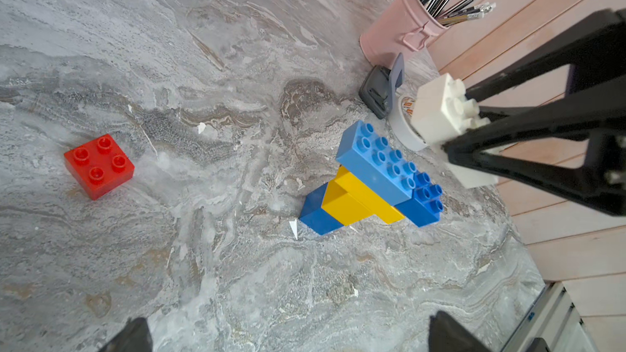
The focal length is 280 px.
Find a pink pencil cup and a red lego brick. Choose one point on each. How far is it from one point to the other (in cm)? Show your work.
Pink pencil cup: pixel (405, 29), depth ≈ 44.3 cm
Red lego brick: pixel (100, 165), depth ≈ 19.9 cm
Gap in the image plane ≈ 37.3 cm
Depth gap = 44.3 − 19.9 = 24.4 cm
Total distance = √(gap in the image plane² + depth gap²) = √(37.3² + 24.4²) = 44.6 cm
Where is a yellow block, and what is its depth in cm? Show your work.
Pixel: (346, 179)
Opposite edges: (337, 173), (396, 221)
Size in pixels = √((396 − 337)² + (221 − 173)²) = 76 px
True size ≈ 6.3 cm
Distance from the camera = focal length × true size ÷ size in pixels = 280 × 6.3 ÷ 76 = 23.2 cm
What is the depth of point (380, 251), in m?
0.337
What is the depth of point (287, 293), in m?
0.255
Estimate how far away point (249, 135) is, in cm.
30.1
